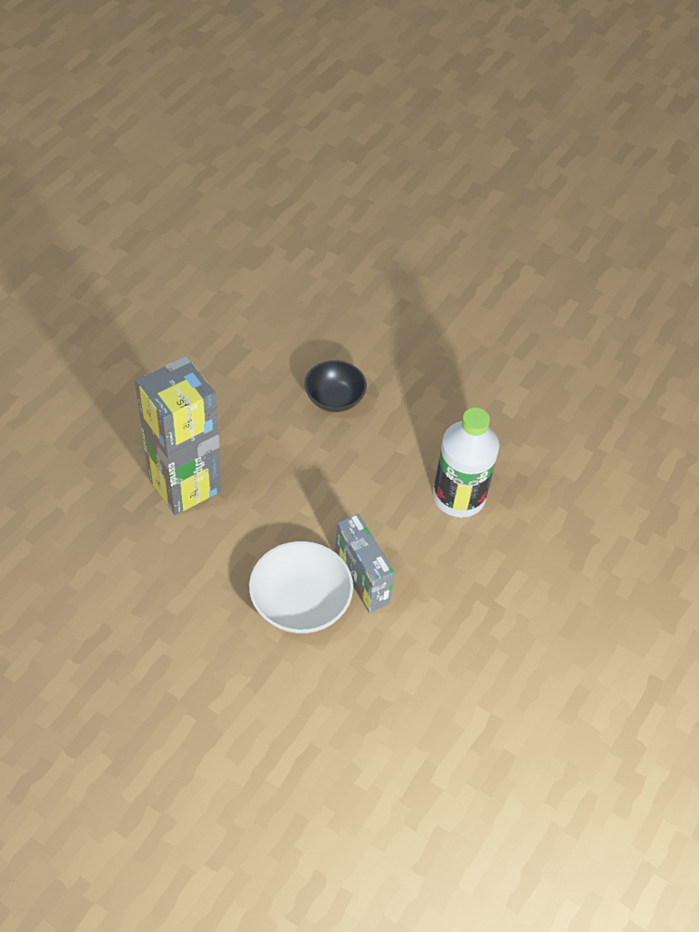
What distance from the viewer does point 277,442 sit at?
156.1 centimetres

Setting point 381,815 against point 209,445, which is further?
point 209,445

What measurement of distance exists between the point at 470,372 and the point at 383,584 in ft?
1.248

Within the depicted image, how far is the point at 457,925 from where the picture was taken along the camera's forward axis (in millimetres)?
1234

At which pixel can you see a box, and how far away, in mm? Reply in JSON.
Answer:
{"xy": [365, 562], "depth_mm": 1382}

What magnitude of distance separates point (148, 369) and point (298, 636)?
43.3cm

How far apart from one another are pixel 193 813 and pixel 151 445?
1.360 feet

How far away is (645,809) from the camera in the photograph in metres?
1.312

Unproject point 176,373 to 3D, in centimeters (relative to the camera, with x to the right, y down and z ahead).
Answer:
(-19.1, -10.2, 136.9)

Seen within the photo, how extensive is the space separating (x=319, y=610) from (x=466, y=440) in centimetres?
25.6

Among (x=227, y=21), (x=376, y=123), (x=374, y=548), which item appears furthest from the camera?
(x=227, y=21)

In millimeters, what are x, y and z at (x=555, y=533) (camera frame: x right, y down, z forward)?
(249, 82, 1504)

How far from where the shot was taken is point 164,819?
4.198ft

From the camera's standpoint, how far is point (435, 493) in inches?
59.53

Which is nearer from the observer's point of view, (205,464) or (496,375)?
(205,464)

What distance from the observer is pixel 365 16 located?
2071 mm

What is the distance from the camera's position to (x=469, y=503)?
1487mm

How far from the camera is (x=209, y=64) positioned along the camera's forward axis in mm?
1980
